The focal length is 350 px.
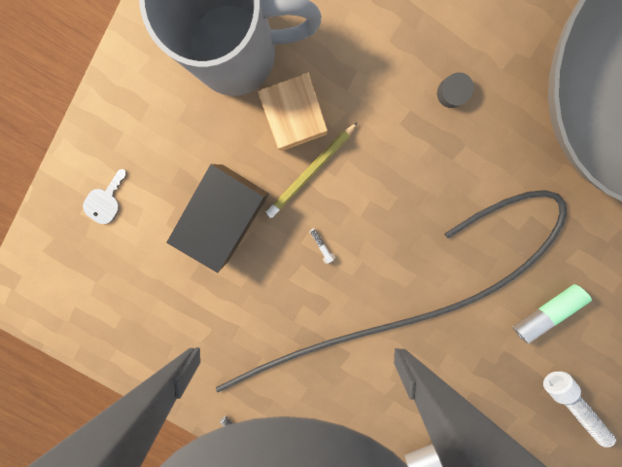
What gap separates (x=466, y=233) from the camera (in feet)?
1.008

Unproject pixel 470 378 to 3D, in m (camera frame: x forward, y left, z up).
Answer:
(0.333, -0.153, -0.139)

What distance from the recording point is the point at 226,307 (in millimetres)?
321

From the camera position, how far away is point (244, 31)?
0.275m

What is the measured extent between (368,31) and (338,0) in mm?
33

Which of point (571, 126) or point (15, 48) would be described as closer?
point (571, 126)

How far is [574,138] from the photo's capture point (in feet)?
0.923

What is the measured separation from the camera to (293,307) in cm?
32.1

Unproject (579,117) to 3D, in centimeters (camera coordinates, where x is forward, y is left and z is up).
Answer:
(28.4, -22.0, 9.5)

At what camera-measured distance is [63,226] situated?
308 millimetres

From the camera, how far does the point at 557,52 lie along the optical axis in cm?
23.8

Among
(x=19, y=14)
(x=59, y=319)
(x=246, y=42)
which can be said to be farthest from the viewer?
(x=19, y=14)

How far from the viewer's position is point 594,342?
32.5cm

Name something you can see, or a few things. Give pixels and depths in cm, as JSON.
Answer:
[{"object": "block", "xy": [217, 217], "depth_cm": 26.9}, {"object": "mug", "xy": [223, 33], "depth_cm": 27.5}, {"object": "cap", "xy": [455, 89], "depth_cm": 27.4}, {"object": "key", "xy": [104, 200], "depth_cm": 30.0}, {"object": "bolt", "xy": [322, 247], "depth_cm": 30.3}, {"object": "pencil", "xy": [310, 171], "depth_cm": 29.1}]

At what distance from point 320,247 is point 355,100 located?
0.415 feet

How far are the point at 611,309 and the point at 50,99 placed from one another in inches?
53.84

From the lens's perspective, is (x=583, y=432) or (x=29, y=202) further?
(x=583, y=432)

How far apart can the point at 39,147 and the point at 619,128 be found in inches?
53.29
